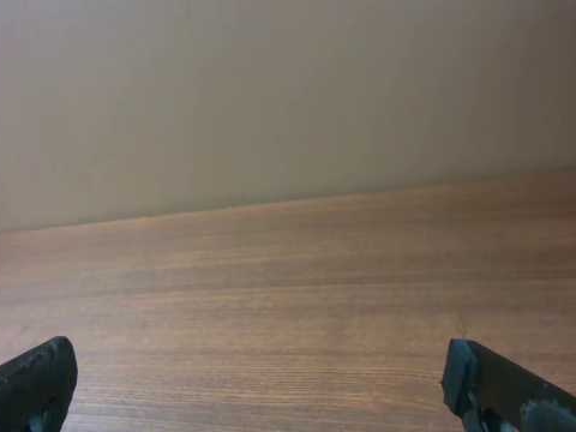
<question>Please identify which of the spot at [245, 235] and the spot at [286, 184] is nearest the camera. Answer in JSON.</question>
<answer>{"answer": "spot at [245, 235]"}</answer>
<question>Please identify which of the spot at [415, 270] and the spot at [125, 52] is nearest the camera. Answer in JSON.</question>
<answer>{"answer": "spot at [415, 270]"}</answer>
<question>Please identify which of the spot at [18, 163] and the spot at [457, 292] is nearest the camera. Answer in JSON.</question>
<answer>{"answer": "spot at [457, 292]"}</answer>
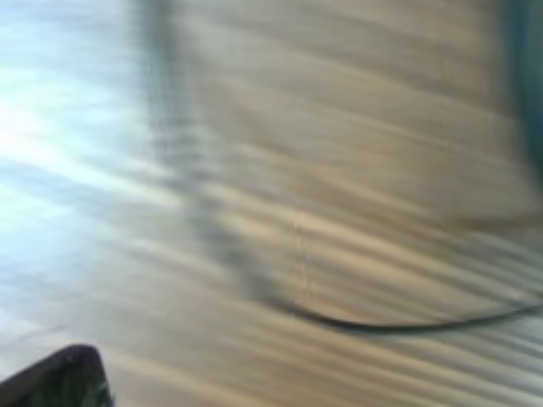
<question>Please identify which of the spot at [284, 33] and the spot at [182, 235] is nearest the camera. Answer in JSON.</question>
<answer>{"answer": "spot at [284, 33]"}</answer>
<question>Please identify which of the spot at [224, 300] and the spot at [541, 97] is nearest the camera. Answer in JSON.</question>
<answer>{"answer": "spot at [541, 97]"}</answer>
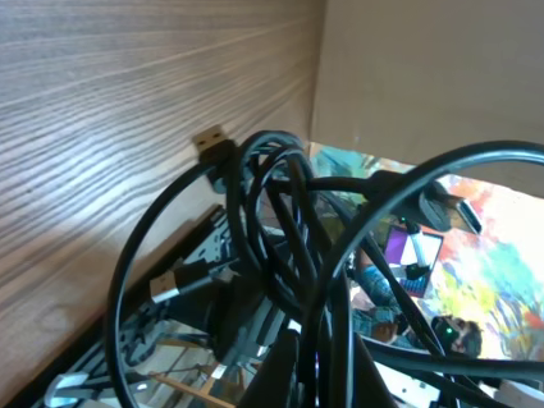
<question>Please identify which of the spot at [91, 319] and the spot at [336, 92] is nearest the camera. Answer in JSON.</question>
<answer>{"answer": "spot at [91, 319]"}</answer>
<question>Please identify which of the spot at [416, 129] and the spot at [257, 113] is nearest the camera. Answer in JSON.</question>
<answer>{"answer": "spot at [257, 113]"}</answer>
